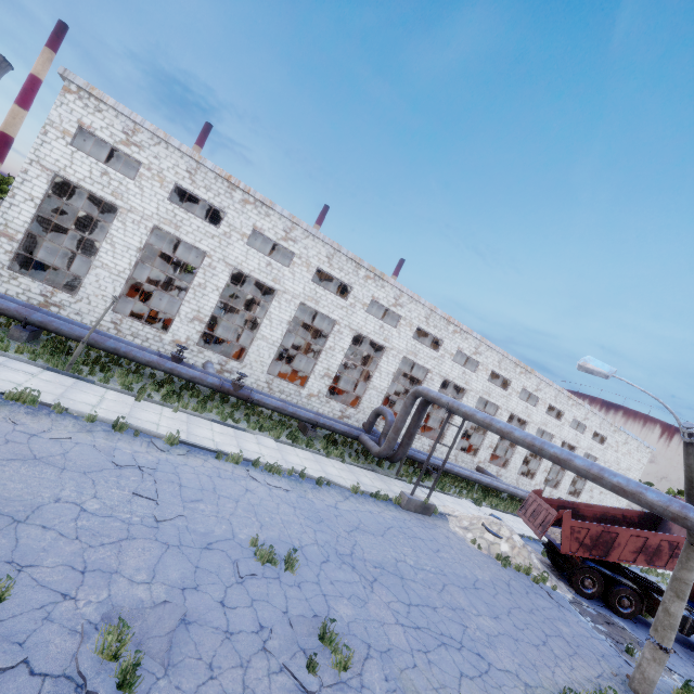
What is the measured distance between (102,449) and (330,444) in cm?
1190

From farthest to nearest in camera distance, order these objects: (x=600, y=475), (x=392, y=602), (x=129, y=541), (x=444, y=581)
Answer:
(x=444, y=581), (x=600, y=475), (x=392, y=602), (x=129, y=541)

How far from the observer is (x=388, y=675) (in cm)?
650

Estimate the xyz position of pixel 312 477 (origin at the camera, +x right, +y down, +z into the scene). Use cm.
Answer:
(-137, 523, 1390)

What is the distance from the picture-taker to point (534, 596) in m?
12.9

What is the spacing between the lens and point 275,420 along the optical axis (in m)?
18.4

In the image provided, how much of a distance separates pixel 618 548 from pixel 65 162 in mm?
30570

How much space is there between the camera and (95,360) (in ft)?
49.2

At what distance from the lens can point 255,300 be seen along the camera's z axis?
66.4 m

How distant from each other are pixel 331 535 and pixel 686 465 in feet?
31.5

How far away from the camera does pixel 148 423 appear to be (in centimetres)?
1195

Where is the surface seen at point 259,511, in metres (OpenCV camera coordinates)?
(-2.48, 4.67, 9.87)

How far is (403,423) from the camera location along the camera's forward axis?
1831 cm

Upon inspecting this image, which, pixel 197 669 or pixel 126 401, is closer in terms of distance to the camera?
pixel 197 669

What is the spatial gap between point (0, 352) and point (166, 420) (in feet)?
18.8

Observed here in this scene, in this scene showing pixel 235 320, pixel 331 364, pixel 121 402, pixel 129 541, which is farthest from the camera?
pixel 235 320

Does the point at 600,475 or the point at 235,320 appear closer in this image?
the point at 600,475

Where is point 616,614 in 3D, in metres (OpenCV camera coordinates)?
(11.47, 11.37, 14.77)

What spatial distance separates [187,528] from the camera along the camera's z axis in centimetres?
780

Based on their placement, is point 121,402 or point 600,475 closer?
point 600,475

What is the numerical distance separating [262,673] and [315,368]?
1851 cm

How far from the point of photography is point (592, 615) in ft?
44.7

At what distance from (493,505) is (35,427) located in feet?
84.6
